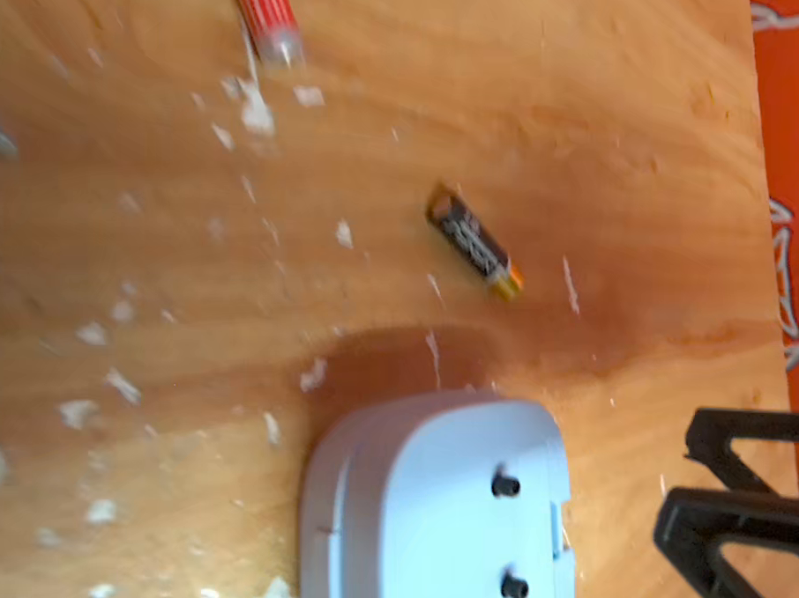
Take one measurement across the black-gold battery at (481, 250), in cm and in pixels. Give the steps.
Physical span ≈ 5.3 cm
Edge pixels: (433, 197), (519, 292)
Span in pixels = √((519 - 433)² + (292 - 197)²) = 128 px
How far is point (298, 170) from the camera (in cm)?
18.6
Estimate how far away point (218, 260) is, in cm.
16.4
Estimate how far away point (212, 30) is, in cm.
16.9
